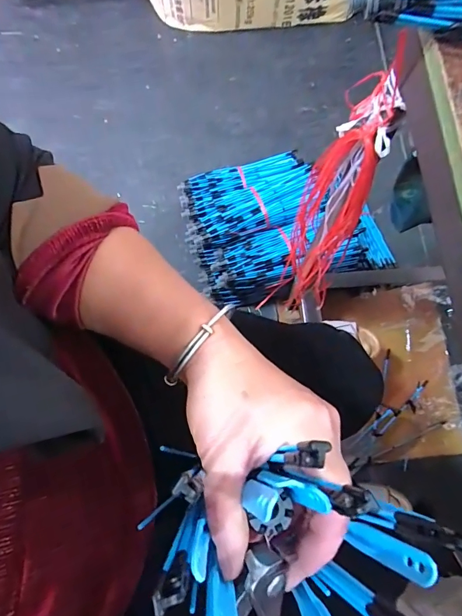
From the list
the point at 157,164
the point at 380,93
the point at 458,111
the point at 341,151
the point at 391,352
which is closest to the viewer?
the point at 458,111

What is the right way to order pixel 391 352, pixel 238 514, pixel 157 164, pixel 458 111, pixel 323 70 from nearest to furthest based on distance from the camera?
pixel 238 514
pixel 458 111
pixel 391 352
pixel 157 164
pixel 323 70

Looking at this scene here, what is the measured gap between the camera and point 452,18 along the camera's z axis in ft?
0.861

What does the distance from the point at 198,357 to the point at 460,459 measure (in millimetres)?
999

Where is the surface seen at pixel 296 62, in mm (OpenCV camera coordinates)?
(219, -818, 1314)

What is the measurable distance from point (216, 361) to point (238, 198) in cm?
73.5

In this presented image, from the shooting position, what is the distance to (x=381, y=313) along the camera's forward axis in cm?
105.1

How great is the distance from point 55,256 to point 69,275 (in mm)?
14

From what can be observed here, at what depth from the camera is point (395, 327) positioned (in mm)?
1048

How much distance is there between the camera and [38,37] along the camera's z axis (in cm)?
134.3

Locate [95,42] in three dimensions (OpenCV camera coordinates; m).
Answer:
(-0.462, -0.905, 1.342)

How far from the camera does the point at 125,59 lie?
4.283ft

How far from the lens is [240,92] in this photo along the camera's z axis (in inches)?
49.98

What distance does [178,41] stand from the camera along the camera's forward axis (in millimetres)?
1313

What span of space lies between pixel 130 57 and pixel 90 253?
1359mm

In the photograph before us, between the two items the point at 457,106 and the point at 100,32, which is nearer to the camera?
the point at 457,106

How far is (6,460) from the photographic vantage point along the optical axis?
0.159 m

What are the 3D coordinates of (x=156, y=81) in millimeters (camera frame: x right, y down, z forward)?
(-240, -731, 1271)

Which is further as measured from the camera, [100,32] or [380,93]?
[100,32]

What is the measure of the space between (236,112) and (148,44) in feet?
1.340

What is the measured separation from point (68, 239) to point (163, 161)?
1016 millimetres

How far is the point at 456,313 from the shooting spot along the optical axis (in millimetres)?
1041

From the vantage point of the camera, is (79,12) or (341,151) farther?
(79,12)
